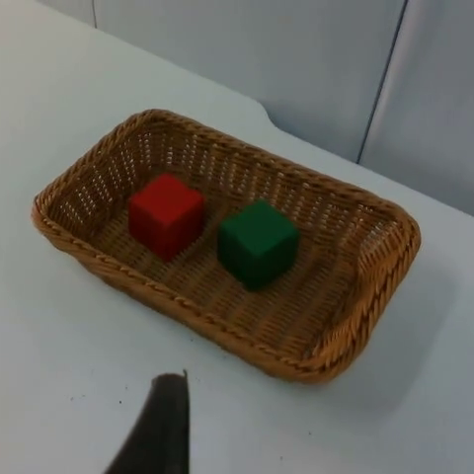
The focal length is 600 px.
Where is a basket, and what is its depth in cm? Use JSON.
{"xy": [345, 356], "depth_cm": 42.5}
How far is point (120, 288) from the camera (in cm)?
53.6
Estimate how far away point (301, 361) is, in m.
0.423
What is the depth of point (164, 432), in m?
0.092
